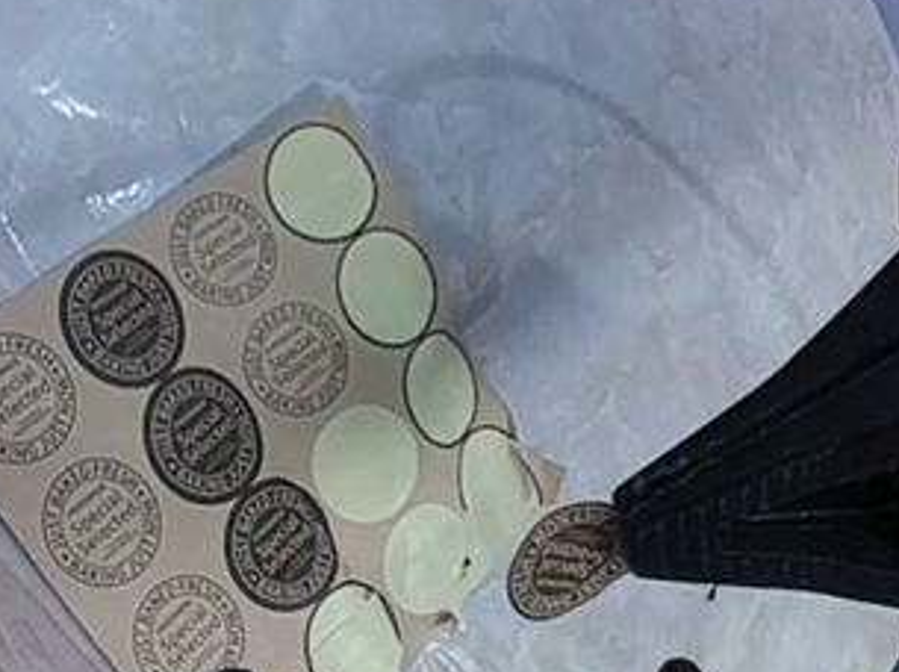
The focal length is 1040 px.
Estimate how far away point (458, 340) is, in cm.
25.2
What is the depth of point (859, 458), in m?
0.149
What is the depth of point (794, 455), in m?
0.152
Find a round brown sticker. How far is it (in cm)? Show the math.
Location: (564, 561)
Opposite edges: (507, 588), (618, 533)
Span in pixels = sqrt((618 - 507)**2 + (588 - 533)**2) = 124 px
True span ~ 2.1 cm
Distance from the camera = focal length * true span / span in pixels = 1040 * 2.1 / 124 = 17.6 cm
